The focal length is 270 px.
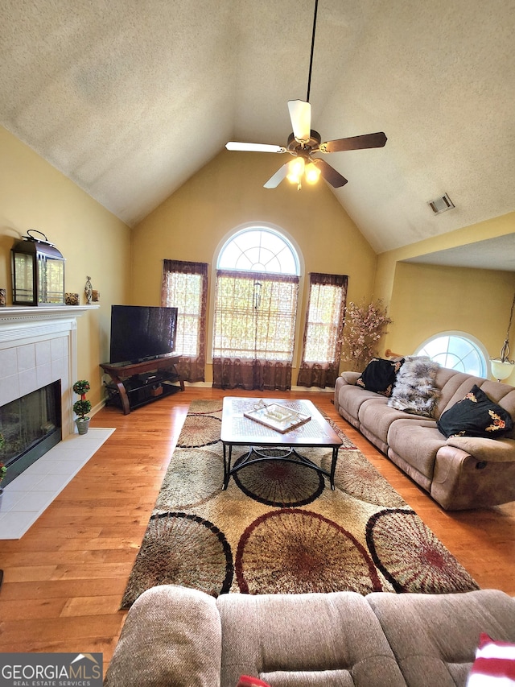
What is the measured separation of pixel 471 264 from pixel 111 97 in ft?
16.5

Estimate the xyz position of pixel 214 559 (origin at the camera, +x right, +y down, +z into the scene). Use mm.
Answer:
(-254, 1273, 1596)

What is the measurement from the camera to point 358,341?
4.55 metres

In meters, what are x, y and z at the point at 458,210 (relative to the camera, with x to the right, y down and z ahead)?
(2.24, -1.48, 3.02)

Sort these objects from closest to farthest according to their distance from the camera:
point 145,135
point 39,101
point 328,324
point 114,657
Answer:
point 114,657, point 39,101, point 145,135, point 328,324

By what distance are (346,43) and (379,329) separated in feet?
11.3

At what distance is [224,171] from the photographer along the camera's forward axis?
14.3 feet

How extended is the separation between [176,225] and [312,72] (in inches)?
104

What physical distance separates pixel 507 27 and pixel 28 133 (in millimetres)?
3383

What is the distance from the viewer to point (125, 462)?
249cm

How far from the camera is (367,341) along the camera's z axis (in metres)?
4.61

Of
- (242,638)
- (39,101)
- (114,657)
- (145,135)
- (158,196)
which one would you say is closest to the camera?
(114,657)

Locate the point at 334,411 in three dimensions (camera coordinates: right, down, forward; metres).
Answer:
(1.15, 1.01, 4.04)

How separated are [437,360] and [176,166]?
17.6 ft

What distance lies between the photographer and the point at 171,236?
14.5ft

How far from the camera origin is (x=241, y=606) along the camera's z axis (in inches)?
38.0

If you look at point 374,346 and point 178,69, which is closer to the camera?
point 178,69

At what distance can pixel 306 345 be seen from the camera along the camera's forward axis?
15.8 feet

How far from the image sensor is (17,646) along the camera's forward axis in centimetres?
117

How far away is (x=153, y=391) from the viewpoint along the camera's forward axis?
3953 mm

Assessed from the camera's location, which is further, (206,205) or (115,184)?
(206,205)

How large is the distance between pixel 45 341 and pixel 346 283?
428cm

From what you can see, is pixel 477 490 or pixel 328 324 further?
pixel 328 324
